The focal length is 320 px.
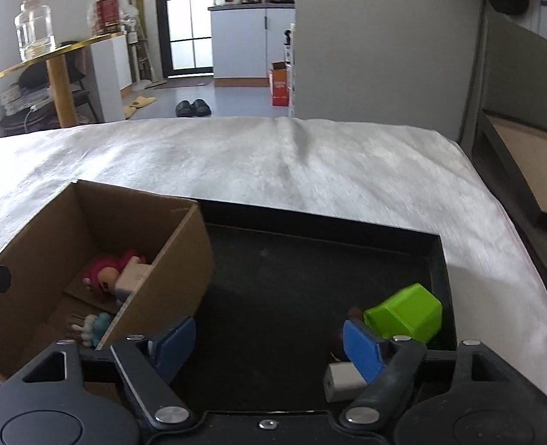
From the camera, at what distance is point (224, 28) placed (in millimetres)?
2426

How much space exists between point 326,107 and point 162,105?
4.797ft

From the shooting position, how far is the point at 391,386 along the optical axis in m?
0.065

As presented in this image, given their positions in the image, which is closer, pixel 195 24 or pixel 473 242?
pixel 473 242

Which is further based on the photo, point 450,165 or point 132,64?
point 132,64

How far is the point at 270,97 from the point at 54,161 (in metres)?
2.029

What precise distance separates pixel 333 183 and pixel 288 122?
261mm

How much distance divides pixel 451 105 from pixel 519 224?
130.5 cm

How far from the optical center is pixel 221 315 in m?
0.288

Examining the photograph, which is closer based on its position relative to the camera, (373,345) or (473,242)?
(373,345)

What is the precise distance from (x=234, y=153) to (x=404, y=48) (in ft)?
4.145

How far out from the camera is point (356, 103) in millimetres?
1547

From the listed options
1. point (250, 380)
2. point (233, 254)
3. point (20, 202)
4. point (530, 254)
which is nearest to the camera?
point (250, 380)

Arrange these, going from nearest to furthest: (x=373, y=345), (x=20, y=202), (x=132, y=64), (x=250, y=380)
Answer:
(x=373, y=345), (x=250, y=380), (x=20, y=202), (x=132, y=64)

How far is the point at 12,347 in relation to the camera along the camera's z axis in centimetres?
21.3

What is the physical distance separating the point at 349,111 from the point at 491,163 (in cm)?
108.5

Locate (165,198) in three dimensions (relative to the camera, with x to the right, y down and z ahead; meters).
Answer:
(-0.092, -0.021, 0.263)

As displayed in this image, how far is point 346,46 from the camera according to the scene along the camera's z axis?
4.499ft

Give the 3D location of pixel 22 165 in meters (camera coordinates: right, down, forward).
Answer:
(-0.610, -0.151, 0.606)

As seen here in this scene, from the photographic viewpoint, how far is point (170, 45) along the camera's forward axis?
2.975 meters

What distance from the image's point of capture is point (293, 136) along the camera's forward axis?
629 mm

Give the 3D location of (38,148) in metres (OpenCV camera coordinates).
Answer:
(-0.629, -0.211, 0.687)

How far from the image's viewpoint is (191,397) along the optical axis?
223 millimetres
